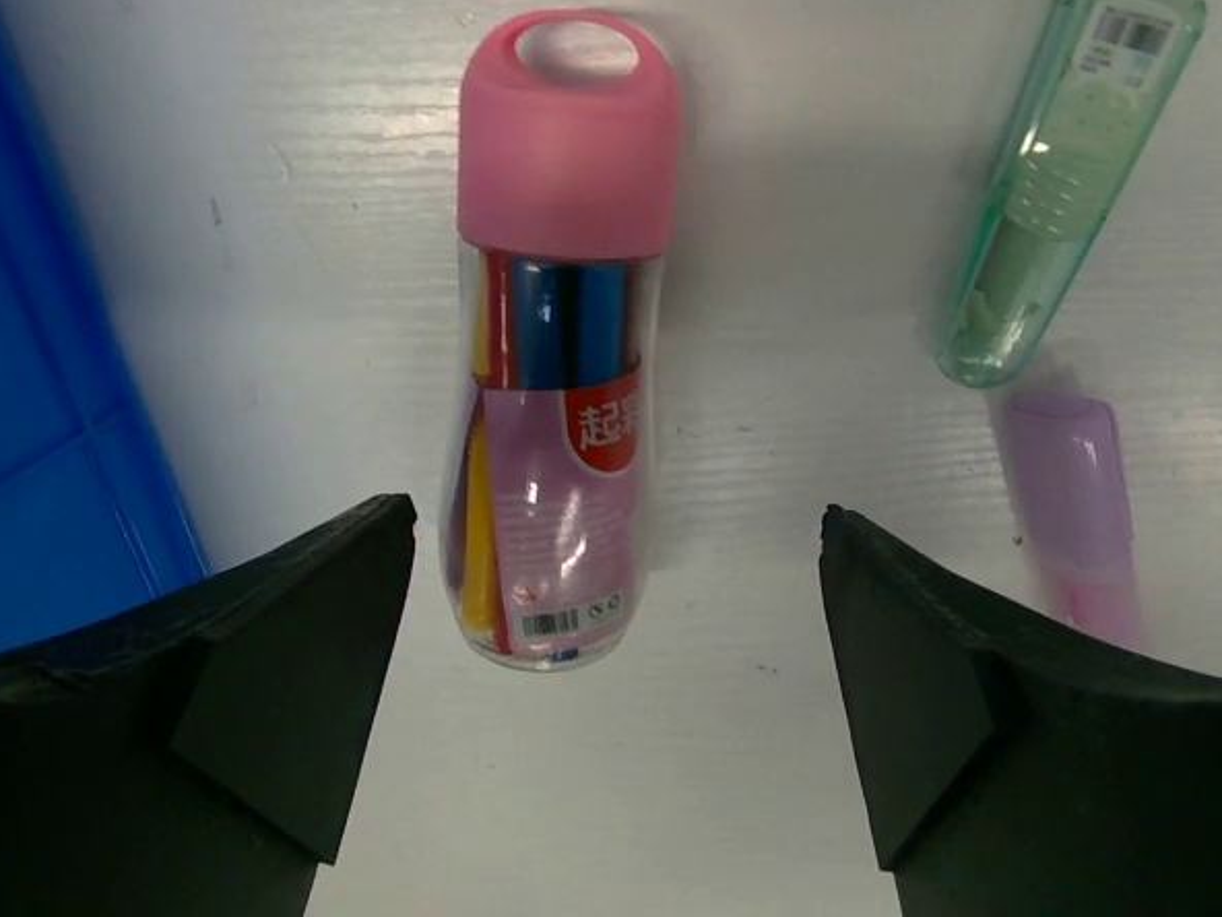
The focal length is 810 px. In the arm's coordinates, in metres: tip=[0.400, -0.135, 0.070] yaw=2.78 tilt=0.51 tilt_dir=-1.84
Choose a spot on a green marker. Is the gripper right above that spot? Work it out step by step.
Green marker: at (1123, 29)
Going straight down, the gripper lands at: (620, 472)
Offset right in the image: about 0.094 m
Offset up in the image: about 0.086 m
Image right, in the arm's axes = (cos(yaw), sin(yaw)) = (cos(2.78), sin(2.78)) = (-0.935, 0.354)
Image up, in the arm's axes = (-sin(yaw), cos(yaw)) = (-0.354, -0.935)
Move = offset right * image right + offset up * image up = 0.094 * (-0.935, 0.354) + 0.086 * (-0.354, -0.935) = (-0.118, -0.047) m
New position = tip + move = (0.400, -0.135) + (-0.118, -0.047) = (0.282, -0.182) m
Distance to move = sqrt((-0.118)^2 + (-0.047)^2) = 0.127 m
Lined up (within 0.02 m)? 0.127 >= 0.02, so no
